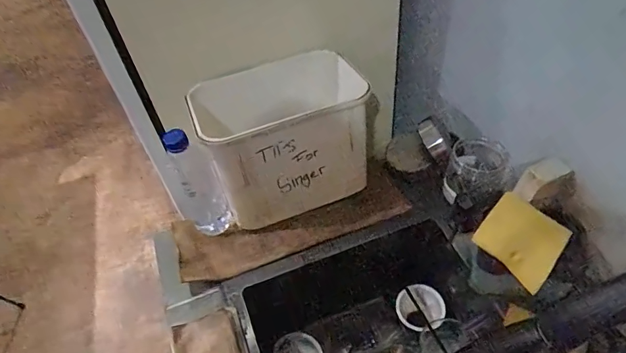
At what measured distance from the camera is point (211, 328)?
24.99 inches

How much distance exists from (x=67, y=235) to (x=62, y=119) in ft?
1.978

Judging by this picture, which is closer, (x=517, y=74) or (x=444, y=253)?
(x=444, y=253)

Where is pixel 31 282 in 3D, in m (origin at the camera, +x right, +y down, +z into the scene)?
(-1.115, 0.420, 1.725)

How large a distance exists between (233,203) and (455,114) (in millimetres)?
493

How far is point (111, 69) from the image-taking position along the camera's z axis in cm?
70.6

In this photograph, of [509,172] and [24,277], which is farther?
[24,277]

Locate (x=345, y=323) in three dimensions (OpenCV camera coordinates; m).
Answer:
(0.056, 0.253, 0.753)

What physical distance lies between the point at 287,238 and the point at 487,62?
0.502 meters

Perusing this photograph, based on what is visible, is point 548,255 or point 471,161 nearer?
point 548,255

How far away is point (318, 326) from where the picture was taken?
2.456 feet

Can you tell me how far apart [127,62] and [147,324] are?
119.9 cm

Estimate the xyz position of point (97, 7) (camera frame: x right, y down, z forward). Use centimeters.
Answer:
(-29.8, -23.4, 60.4)

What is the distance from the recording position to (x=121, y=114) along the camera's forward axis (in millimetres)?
1983

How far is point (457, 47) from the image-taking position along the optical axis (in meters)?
0.820

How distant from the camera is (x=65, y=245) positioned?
1.794m

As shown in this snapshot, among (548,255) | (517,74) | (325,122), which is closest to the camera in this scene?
(548,255)

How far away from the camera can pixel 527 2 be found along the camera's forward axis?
28.27 inches

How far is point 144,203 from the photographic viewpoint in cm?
197.4

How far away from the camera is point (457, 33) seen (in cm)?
79.7

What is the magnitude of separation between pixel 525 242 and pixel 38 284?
1.810 m

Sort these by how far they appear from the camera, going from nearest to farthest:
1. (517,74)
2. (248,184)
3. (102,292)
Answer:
1. (248,184)
2. (517,74)
3. (102,292)

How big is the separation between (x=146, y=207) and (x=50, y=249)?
1.329 ft
